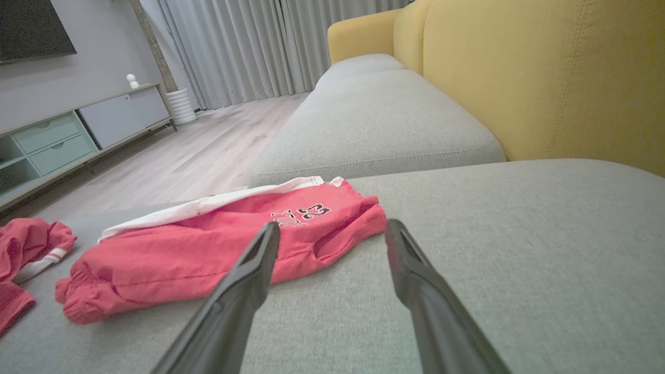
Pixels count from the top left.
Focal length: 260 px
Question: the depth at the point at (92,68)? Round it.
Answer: About 2.3 meters

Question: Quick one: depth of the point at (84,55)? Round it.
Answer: About 2.2 meters

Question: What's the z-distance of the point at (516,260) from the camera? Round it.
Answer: About 0.2 meters

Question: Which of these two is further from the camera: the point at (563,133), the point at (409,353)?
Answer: The point at (563,133)

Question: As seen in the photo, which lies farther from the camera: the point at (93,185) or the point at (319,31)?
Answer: The point at (319,31)

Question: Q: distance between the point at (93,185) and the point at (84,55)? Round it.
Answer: About 1.3 meters

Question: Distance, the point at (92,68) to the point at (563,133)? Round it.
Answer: About 3.3 meters

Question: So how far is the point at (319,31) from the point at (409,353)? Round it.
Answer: About 3.6 meters

